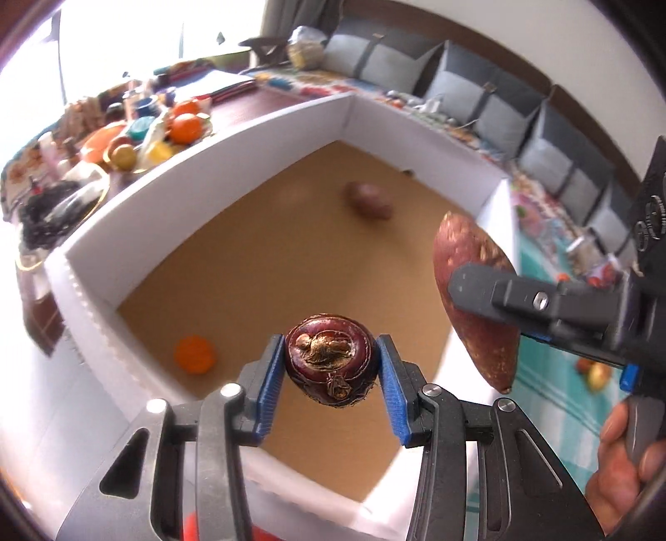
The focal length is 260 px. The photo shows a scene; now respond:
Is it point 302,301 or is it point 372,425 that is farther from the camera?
point 302,301

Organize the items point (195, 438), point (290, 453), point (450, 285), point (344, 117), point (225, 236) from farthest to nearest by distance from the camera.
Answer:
point (344, 117) → point (225, 236) → point (290, 453) → point (450, 285) → point (195, 438)

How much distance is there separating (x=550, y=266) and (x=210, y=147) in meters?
0.627

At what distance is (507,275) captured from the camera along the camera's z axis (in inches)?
2.85

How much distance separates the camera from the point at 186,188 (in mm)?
207

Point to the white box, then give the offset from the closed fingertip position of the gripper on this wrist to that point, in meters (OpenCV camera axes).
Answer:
[200, 167], offset (-0.123, -0.138, 0.077)

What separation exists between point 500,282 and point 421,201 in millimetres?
336

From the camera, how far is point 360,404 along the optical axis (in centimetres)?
20.1

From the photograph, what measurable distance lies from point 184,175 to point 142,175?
23.5 cm

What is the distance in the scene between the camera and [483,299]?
3.12 inches

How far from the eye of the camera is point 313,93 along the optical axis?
80.0 centimetres

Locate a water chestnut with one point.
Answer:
(331, 366)

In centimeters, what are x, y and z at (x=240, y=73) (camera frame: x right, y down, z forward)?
(-40.1, -90.7, 84.2)

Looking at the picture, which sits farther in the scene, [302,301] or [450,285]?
[302,301]

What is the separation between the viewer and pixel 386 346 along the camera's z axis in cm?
10.5

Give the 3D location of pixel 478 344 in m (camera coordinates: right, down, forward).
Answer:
(0.066, 0.031, 0.098)

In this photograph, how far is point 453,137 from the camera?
0.838 m

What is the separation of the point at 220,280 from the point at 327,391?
0.583ft

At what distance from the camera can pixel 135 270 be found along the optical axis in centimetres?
19.5
